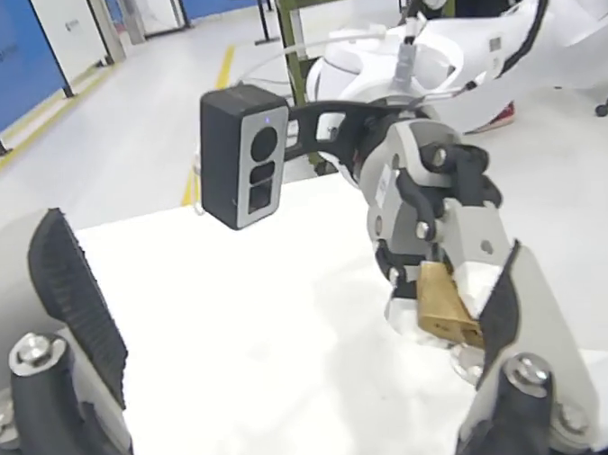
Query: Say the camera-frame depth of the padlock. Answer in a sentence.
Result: In camera coordinates, the padlock has a depth of 6.4 inches.
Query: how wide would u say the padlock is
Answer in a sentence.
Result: In reality, the padlock is 0.7 inches wide.
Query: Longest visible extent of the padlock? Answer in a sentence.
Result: Taking its longest dimension, the padlock measures about 1.4 inches.
